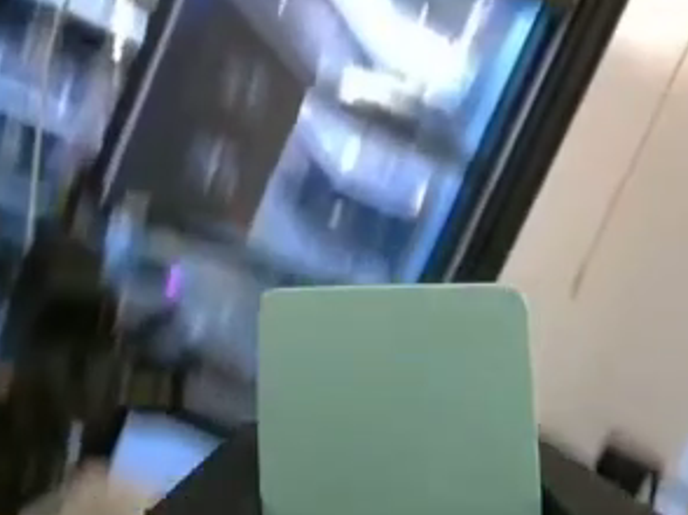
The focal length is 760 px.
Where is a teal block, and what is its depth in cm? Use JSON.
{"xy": [396, 389], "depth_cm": 8.3}
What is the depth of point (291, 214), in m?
3.68
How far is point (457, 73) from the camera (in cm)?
367.3
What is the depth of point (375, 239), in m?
3.81
